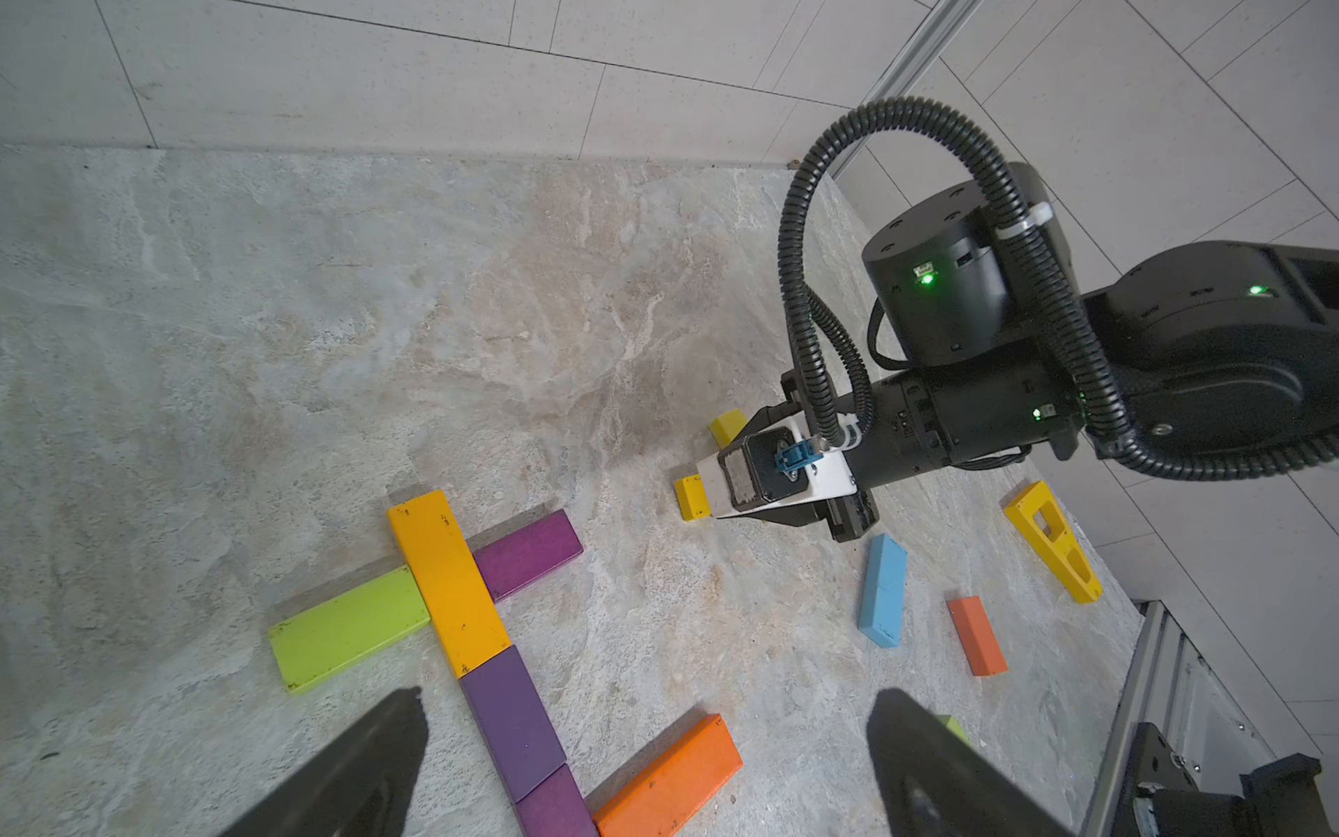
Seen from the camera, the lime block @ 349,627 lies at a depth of 8.5 inches.
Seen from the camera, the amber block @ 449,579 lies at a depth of 9.5 inches.
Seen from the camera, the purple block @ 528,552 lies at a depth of 10.4 inches.
